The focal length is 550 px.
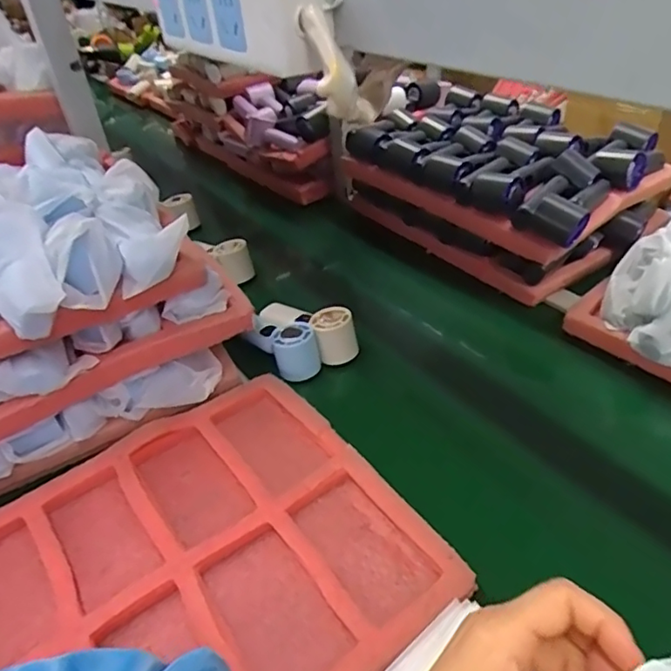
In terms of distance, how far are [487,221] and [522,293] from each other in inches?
4.58

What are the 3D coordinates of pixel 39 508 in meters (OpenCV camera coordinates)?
(-0.288, 0.168, 0.533)

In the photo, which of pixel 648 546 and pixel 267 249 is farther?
pixel 267 249

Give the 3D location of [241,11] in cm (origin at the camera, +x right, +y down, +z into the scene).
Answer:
(-5.1, -17.7, 30.0)

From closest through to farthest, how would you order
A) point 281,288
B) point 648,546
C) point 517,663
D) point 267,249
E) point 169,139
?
point 517,663 < point 648,546 < point 281,288 < point 267,249 < point 169,139

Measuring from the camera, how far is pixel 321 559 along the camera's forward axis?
0.472m

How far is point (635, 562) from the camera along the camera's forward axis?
0.782 meters

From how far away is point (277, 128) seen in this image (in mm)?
1187

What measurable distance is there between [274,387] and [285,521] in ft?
0.628

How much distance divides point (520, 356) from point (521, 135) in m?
0.353

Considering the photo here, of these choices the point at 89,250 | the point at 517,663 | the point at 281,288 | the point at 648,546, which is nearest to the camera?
the point at 517,663

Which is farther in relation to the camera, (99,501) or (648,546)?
(648,546)

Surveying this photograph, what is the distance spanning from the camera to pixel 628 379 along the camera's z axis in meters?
0.676

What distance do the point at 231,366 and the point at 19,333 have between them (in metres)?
0.244

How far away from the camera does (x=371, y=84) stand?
1.025 ft

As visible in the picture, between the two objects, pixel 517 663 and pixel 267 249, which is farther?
pixel 267 249

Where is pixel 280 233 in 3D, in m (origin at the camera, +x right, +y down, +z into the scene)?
(-0.153, -0.280, 1.508)

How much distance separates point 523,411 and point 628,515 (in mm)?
202

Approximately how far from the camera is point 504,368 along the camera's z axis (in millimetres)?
868

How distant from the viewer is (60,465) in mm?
573

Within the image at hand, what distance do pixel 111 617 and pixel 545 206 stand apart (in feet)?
2.150

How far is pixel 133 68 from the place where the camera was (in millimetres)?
2291

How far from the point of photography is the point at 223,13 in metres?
0.315
